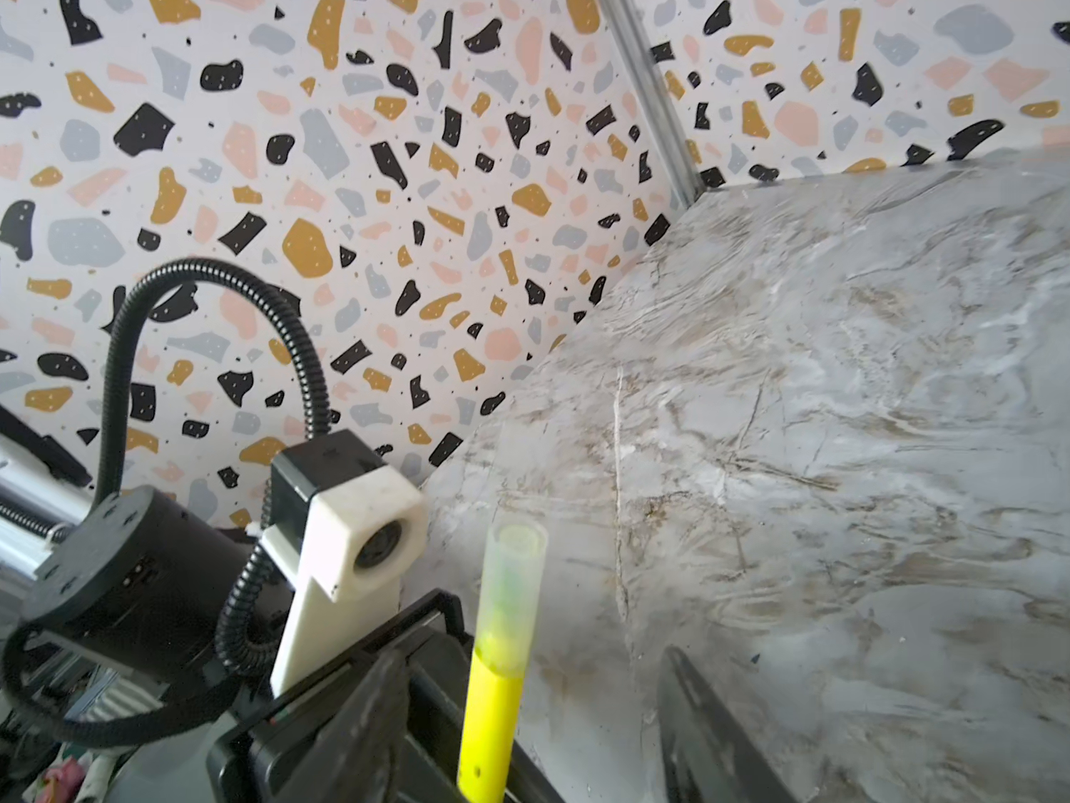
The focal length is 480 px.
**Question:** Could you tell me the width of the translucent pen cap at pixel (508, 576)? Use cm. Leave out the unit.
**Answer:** 1.5

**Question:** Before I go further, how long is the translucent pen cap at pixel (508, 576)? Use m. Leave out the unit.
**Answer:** 0.039

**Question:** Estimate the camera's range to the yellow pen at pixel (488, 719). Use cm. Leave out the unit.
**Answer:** 13.1

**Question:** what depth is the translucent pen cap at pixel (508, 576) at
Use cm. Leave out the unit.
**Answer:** 12.1

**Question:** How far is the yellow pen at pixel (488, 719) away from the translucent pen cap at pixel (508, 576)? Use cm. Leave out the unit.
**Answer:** 4.1

